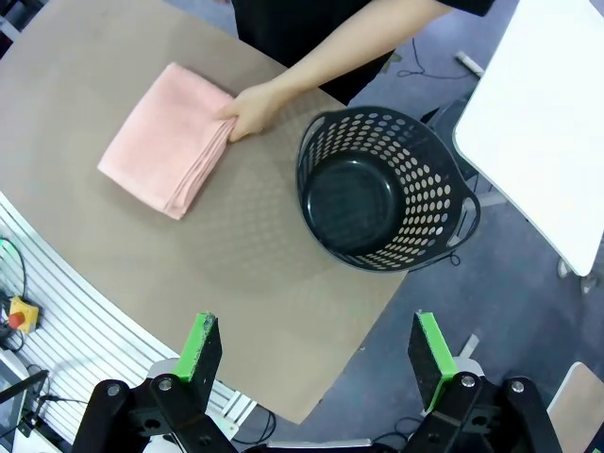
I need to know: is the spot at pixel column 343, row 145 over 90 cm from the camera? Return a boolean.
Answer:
False
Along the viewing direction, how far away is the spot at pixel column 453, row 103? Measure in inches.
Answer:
47.5 in
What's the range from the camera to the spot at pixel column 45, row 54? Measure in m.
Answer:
0.608 m
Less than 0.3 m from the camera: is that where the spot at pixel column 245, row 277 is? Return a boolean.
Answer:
False
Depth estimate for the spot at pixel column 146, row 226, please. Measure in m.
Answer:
0.623 m
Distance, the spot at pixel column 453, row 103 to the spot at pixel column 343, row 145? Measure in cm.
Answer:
87.6 cm
